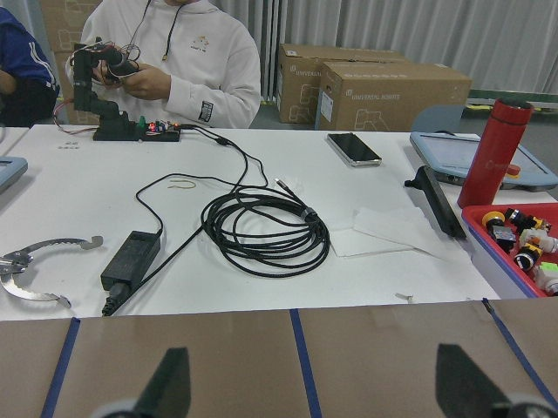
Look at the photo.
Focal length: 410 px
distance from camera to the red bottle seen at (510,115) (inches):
27.4
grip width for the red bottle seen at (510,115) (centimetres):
6.2
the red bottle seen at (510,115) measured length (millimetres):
204
